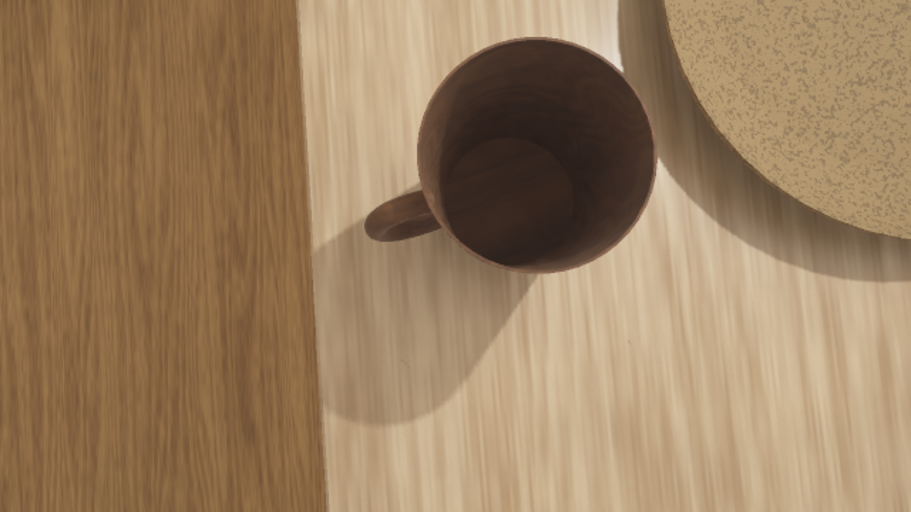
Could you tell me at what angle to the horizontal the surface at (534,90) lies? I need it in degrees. 86
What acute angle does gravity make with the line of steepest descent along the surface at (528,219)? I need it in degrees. 90
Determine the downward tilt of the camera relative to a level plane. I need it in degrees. 86
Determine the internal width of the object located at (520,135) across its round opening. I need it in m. 0.087
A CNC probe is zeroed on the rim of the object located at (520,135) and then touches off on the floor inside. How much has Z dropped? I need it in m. 0.109
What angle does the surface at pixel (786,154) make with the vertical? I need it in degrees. 68
